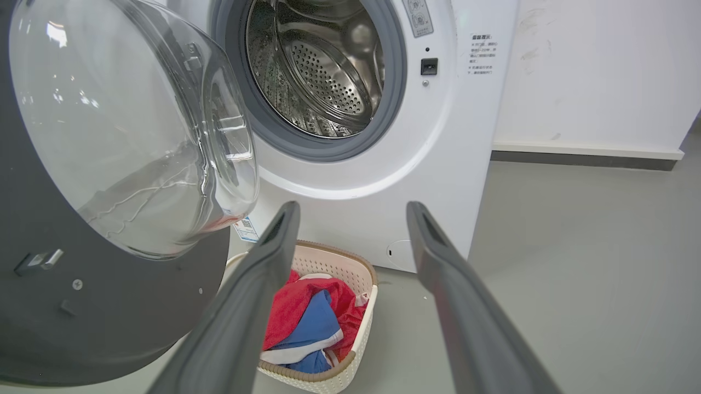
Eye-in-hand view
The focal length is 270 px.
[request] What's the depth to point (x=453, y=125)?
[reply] About 39.1 centimetres.
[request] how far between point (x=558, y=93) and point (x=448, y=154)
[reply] Roughly 67.9 centimetres in a straight line.
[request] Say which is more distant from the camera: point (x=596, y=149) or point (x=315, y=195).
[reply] That would be point (x=596, y=149).
